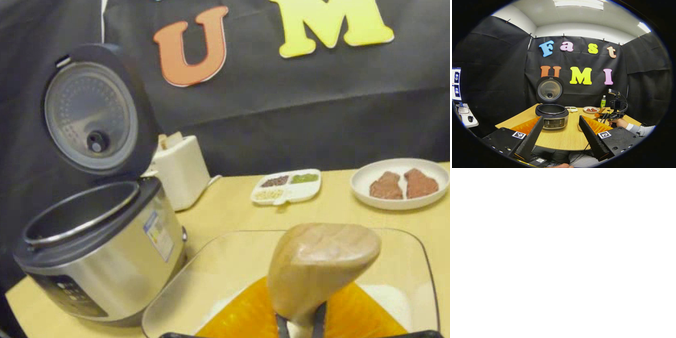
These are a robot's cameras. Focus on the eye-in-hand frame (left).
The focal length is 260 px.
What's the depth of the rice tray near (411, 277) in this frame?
22.4 centimeters

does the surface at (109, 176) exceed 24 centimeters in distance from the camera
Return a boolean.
True

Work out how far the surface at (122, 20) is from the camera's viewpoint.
93.8 centimeters

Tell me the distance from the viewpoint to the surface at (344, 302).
9.2 centimeters

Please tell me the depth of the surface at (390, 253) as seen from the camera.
28.1 centimeters

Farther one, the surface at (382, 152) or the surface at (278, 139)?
The surface at (278, 139)

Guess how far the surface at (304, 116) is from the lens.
75.9 centimeters

